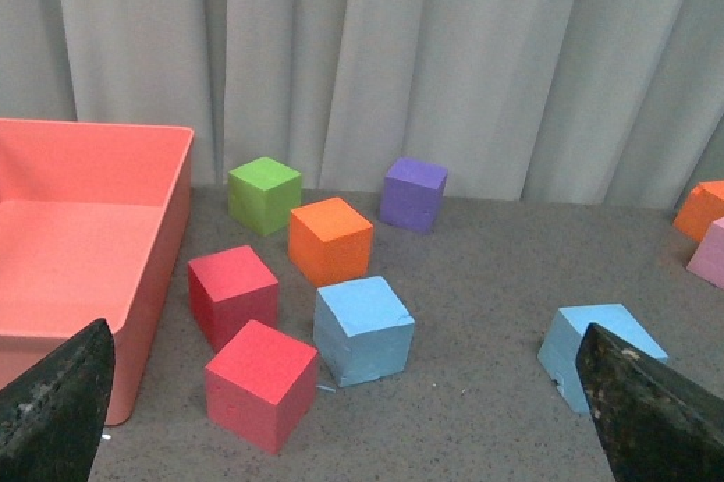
Operator: Depth reading at the light-blue foam cube near column 364, row 332?
a: 41.5 inches
b: 16.7 inches
c: 26.3 inches
d: 10.6 inches
Robot: b
Operator: How much approach distance remains between the fingertips and the orange foam cube near column 329, row 237?
a: 15.0 inches
b: 9.1 inches
Robot: a
Operator: Looking at the image, is the light-blue foam cube near column 364, row 332 situated on the gripper's left or right?
a: left
b: right
Robot: b
